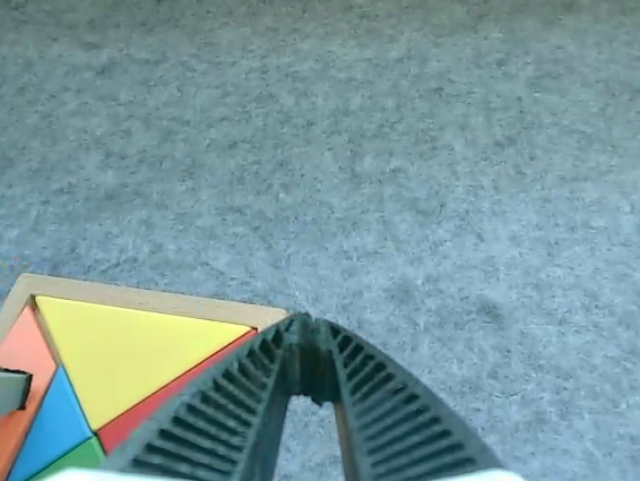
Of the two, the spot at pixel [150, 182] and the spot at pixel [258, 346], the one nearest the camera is the spot at pixel [258, 346].
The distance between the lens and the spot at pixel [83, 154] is two hundred seventy-eight millimetres.
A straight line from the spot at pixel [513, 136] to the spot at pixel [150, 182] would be one hundred ninety millimetres long.
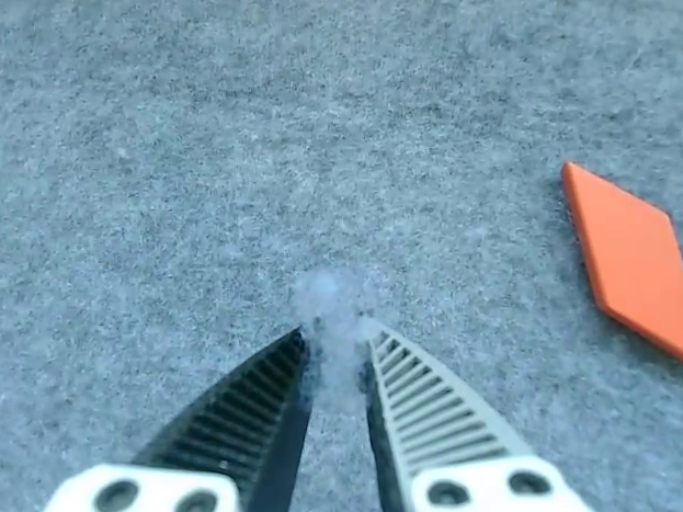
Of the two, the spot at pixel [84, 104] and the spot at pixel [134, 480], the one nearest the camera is the spot at pixel [134, 480].
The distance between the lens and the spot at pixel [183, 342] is one hundred eighty-three millimetres.
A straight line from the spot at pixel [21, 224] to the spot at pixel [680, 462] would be two hundred fifty-two millimetres long.
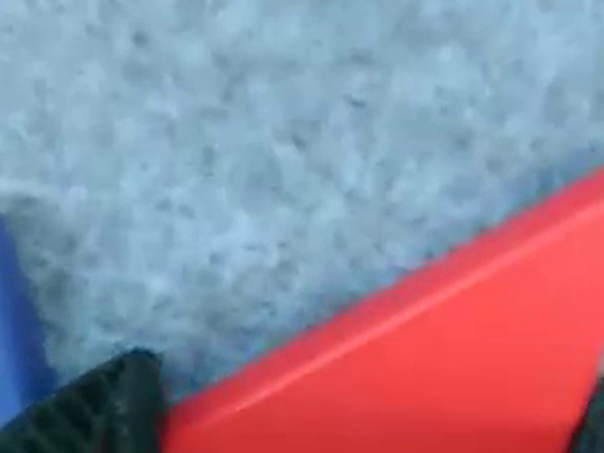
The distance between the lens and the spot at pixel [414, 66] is one hundred millimetres.
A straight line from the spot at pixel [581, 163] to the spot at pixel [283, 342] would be forty-one millimetres long.
